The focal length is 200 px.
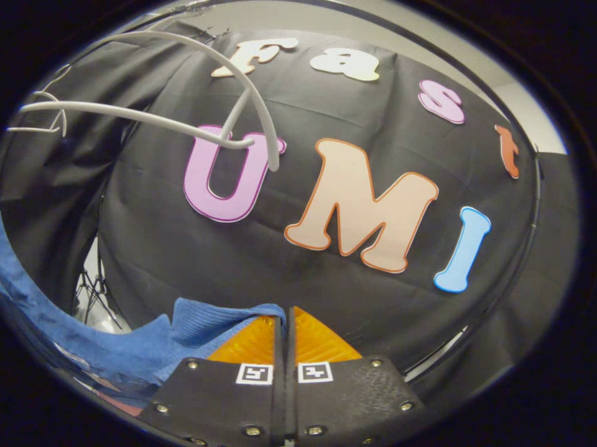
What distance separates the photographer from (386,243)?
0.48m

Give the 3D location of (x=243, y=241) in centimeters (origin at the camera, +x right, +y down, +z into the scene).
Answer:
(-14.1, 5.4, 49.9)

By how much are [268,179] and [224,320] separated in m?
0.42

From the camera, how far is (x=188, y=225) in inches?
19.20

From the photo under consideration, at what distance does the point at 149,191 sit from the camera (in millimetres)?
490

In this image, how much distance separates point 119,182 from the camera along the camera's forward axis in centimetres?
49.0

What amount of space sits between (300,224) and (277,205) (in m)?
0.08

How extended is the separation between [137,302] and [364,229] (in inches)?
32.26

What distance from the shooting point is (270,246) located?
19.70 inches

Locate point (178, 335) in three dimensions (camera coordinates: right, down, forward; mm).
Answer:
(-97, 106, 118)

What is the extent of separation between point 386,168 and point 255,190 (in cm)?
34.3

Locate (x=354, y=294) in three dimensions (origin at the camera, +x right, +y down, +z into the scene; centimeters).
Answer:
(15.5, 21.7, 49.6)

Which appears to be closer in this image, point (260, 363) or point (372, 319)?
point (260, 363)

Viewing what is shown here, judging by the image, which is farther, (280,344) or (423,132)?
(423,132)

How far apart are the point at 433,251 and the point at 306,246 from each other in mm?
367

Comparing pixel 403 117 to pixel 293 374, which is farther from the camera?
pixel 403 117

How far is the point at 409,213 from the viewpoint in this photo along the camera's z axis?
46.2cm

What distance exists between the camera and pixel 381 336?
1.635 ft

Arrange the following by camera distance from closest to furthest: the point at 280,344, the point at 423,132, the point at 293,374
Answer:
1. the point at 293,374
2. the point at 280,344
3. the point at 423,132

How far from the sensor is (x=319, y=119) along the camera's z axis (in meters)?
0.47

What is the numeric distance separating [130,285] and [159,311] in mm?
154

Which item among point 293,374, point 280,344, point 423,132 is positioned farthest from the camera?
point 423,132

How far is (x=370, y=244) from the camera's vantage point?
48.3 cm
